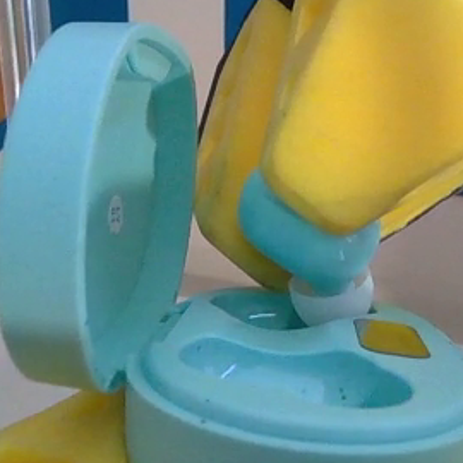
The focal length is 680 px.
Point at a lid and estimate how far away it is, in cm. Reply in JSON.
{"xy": [76, 132], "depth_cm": 5.7}
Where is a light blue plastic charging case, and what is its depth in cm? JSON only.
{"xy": [292, 450], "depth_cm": 5.5}
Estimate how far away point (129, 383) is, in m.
0.07
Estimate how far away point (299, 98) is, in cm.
8.2
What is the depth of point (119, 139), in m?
0.08
